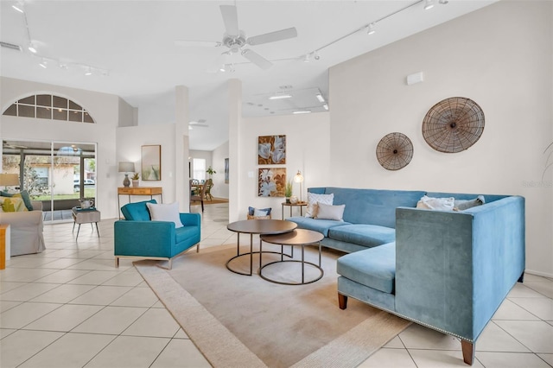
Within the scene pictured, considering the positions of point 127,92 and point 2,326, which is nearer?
point 2,326

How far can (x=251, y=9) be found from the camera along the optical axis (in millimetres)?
3654

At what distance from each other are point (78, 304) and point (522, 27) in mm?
5812

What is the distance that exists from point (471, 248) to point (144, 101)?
28.3 feet

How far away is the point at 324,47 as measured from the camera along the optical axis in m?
4.71

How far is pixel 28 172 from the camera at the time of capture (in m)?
6.42

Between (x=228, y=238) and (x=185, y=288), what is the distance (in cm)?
226

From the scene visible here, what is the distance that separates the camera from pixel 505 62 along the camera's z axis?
11.3 feet

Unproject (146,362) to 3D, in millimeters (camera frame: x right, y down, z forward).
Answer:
(-820, 1125, 1691)

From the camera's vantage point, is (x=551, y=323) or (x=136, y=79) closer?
(x=551, y=323)

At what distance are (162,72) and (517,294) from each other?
6.87m

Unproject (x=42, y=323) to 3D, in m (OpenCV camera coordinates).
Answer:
(-1.85, 1.11, 2.13)

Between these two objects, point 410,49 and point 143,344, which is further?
point 410,49

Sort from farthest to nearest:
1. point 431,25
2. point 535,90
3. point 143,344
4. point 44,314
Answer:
point 431,25
point 535,90
point 44,314
point 143,344

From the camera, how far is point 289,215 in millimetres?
6016

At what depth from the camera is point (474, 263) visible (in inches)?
66.0

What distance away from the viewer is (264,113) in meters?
9.50

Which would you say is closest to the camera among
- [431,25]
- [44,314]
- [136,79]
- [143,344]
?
[143,344]

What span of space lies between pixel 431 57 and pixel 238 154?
417cm

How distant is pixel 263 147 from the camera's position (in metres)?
6.23

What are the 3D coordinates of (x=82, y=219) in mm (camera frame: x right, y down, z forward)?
(-3420, 632, 4730)

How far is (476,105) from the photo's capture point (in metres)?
3.66

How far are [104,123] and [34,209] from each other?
3.20 metres
